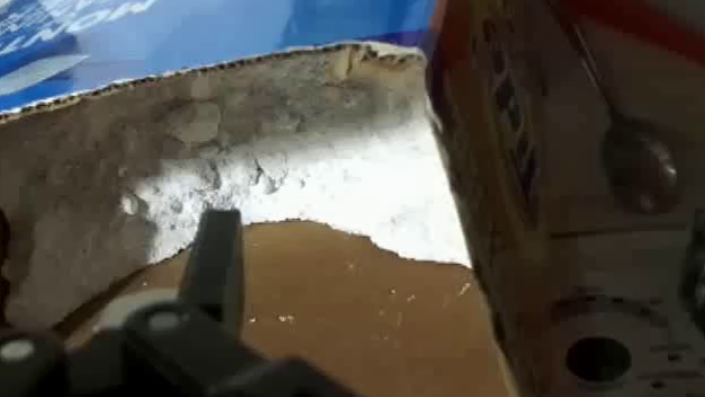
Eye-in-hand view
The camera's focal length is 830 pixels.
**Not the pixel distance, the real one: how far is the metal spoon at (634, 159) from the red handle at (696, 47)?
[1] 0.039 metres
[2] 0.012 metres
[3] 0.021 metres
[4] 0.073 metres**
4

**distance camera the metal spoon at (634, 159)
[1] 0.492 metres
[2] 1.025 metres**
1

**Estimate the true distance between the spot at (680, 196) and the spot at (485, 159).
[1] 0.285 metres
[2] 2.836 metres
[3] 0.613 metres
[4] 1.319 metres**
1

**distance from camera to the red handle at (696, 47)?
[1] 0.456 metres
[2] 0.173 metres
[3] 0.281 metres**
1

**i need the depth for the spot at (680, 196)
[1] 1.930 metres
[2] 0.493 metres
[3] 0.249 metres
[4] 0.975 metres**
2

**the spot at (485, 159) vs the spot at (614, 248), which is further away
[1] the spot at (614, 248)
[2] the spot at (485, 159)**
1

